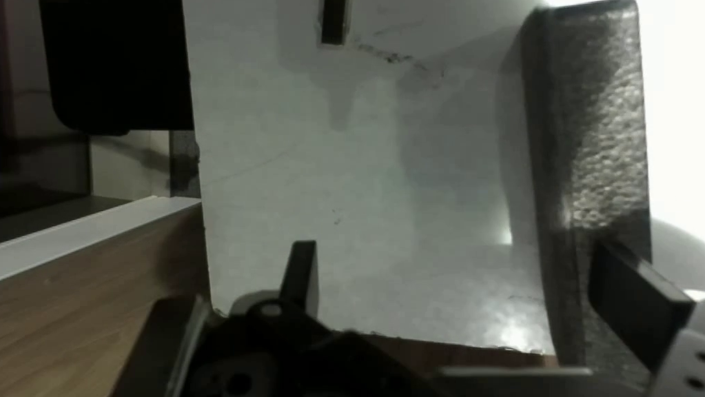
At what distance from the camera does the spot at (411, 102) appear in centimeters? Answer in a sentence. The spot at (411, 102) appears at a camera distance of 21.2 cm.
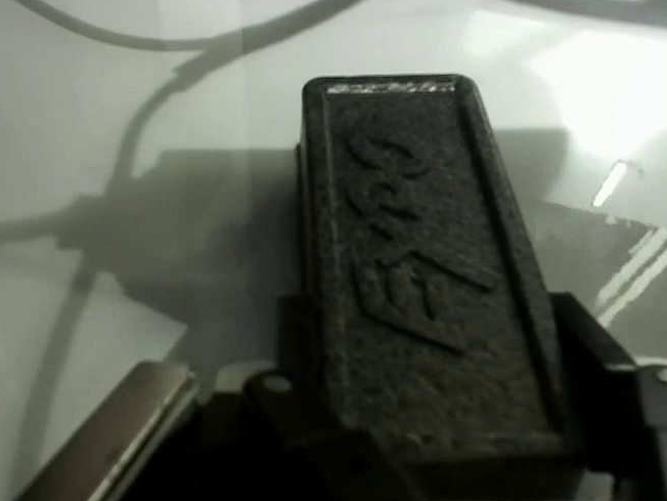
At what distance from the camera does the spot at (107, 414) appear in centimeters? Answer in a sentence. The spot at (107, 414) appears at a camera distance of 11.0 cm.
